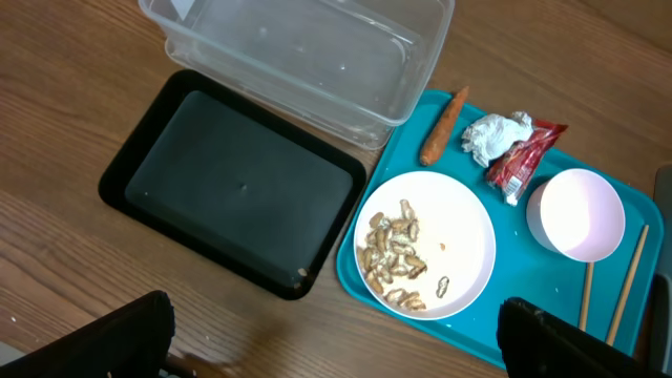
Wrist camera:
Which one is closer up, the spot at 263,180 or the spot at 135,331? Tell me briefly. Closer: the spot at 135,331
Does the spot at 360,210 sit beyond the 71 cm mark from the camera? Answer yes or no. No
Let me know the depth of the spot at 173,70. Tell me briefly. Approximately 44.6 cm.
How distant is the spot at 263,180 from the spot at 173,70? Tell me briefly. I'd say 18.8 cm.
